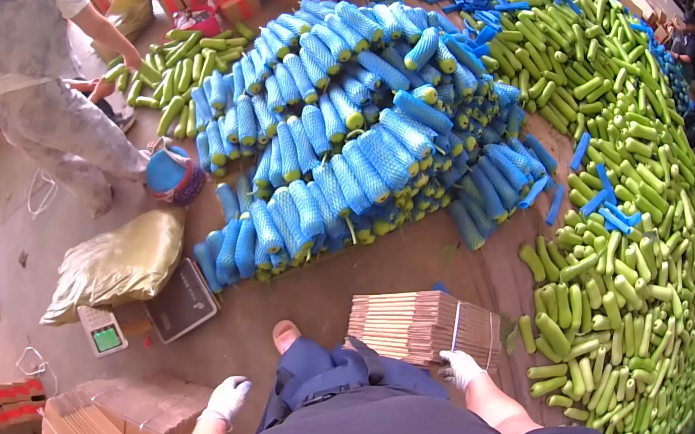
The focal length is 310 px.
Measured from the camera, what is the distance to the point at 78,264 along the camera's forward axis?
100.8cm

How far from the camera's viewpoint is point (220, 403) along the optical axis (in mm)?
447

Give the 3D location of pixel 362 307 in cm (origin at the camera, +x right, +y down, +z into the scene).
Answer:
(5.1, 26.0, 87.5)

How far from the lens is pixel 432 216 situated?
1299 millimetres

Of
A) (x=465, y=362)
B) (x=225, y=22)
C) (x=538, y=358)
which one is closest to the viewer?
(x=465, y=362)

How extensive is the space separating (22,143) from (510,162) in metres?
1.854

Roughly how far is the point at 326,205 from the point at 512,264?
2.866 feet

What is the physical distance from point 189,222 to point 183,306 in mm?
394

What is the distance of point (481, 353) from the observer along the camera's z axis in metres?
0.745

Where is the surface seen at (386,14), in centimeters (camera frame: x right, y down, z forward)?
(20.2, -80.2, 106.1)

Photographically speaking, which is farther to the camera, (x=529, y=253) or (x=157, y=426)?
(x=529, y=253)

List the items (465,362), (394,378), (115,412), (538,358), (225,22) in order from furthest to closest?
1. (225,22)
2. (538,358)
3. (115,412)
4. (465,362)
5. (394,378)

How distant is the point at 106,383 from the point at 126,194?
3.151ft

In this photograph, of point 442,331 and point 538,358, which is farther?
point 538,358

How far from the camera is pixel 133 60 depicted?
928 millimetres

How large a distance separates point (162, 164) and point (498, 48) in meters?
1.822

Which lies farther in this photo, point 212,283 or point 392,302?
point 212,283

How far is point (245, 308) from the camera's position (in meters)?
1.207

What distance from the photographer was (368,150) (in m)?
1.016

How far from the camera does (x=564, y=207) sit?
4.177ft

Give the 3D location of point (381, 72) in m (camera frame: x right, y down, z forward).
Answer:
(0.145, -0.522, 1.051)

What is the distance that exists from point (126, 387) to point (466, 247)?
1.449 meters

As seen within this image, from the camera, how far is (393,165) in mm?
983
